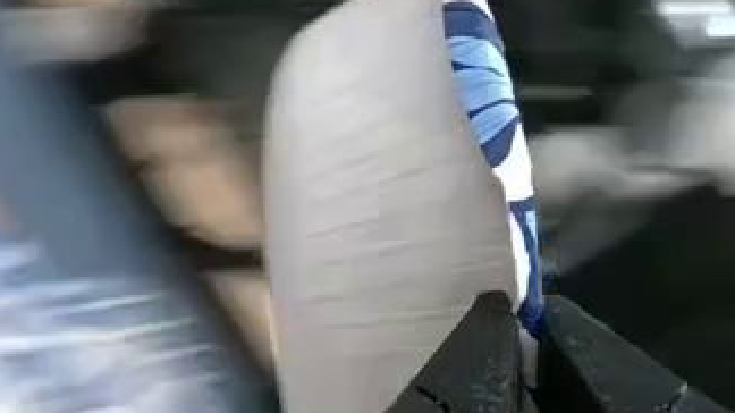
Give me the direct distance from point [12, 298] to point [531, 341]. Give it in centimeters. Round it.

33 cm

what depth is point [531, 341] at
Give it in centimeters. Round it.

9 cm

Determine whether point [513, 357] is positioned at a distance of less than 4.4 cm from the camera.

no

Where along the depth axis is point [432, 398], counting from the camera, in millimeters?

72 mm

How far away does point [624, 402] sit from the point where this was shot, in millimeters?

69 mm

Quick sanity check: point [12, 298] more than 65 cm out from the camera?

no

